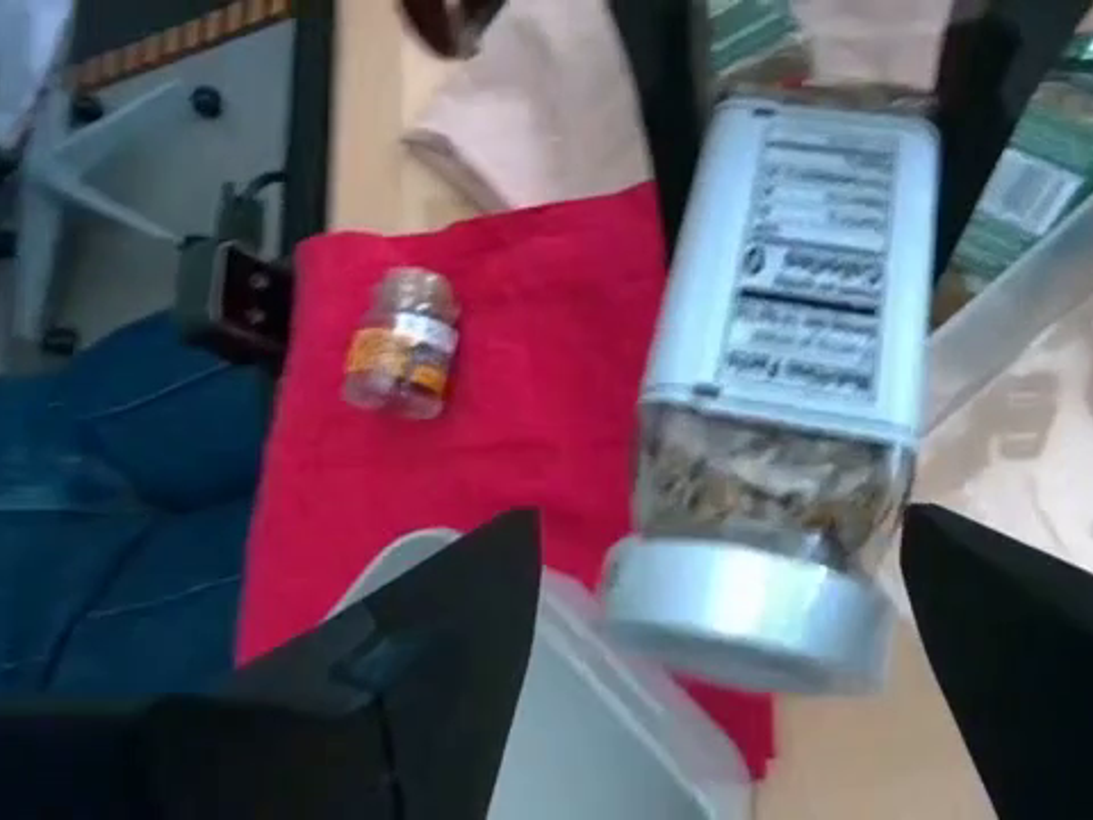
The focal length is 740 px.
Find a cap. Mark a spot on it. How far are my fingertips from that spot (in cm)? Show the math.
Where the fingertips would meet: at (726, 533), depth ≈ 10.9 cm
Cap: at (743, 616), depth ≈ 9.4 cm
Ahead = object depth − fingertip depth = 9.4 − 10.9 = -1.5 cm
Right of the fingertips ≈ 0.1 cm
Down from the fingertips ≈ 0.8 cm
Straight-line distance = √(ahead² + right² + down²) = √((-1.5)² + 0.1² + 0.8²) = 1.7 cm
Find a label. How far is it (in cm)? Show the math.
Pixel: (804, 322)
Edge pixels: (744, 246), (884, 269)
Size in pixels = √((884 − 744)² + (269 − 246)²) = 142 px
Real size ≈ 2.2 cm
Depth = focal length × real size ÷ size in pixels = 740 × 2.2 ÷ 142 = 11.5 cm
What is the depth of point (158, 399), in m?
0.546
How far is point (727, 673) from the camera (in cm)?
11.6
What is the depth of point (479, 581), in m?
0.076
